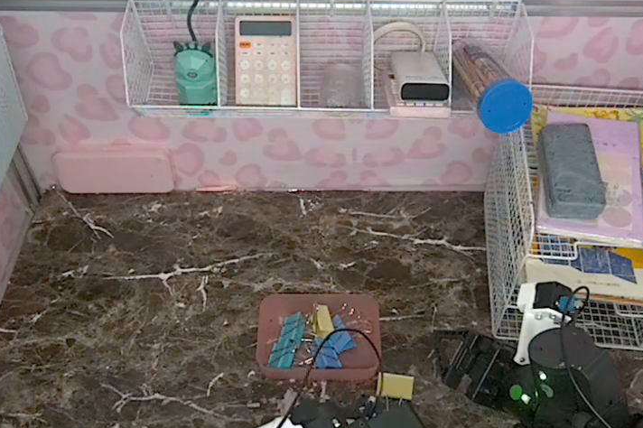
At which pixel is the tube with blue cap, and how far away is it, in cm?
(505, 105), 84.5 cm
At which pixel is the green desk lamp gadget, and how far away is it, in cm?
(195, 60), 92.0 cm
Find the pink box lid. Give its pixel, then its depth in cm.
(91, 165), 119.7 cm
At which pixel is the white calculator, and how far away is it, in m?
(265, 65), 0.969 m
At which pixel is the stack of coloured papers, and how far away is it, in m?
(604, 171), 0.948 m
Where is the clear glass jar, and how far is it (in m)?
(342, 85), 0.971 m
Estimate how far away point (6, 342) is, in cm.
104.0
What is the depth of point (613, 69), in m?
1.080
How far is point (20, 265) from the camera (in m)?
1.136
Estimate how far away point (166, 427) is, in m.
0.942
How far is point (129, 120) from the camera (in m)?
1.155
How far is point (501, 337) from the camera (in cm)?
102.9
